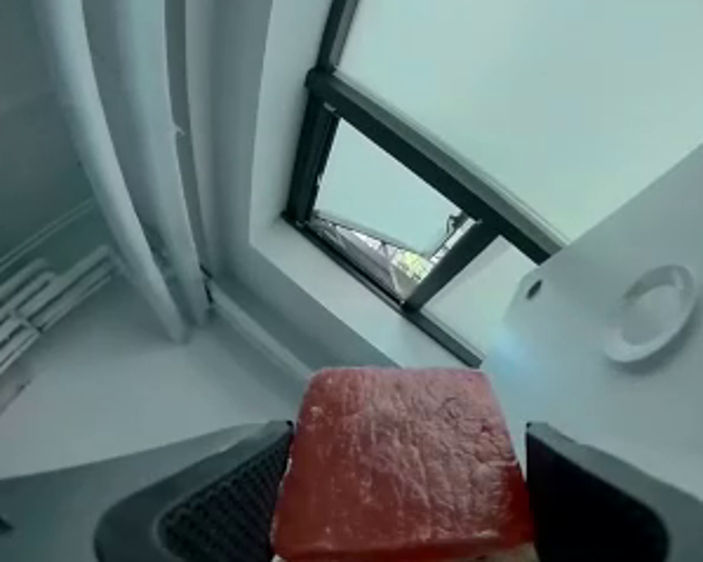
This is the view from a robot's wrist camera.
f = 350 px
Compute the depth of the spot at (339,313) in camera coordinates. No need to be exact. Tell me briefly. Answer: Somewhere near 184 centimetres.
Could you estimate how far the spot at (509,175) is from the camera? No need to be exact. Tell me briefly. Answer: Approximately 110 centimetres.
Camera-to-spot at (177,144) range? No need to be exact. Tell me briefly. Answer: The spot at (177,144) sits about 136 centimetres away.
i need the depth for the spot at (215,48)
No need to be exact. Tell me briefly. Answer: The spot at (215,48) sits about 105 centimetres away.
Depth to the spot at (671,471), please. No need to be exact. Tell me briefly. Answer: The spot at (671,471) sits about 22 centimetres away.
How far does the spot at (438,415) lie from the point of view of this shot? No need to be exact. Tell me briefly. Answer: Close to 11 centimetres.
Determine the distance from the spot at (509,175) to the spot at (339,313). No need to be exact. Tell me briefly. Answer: Approximately 109 centimetres.
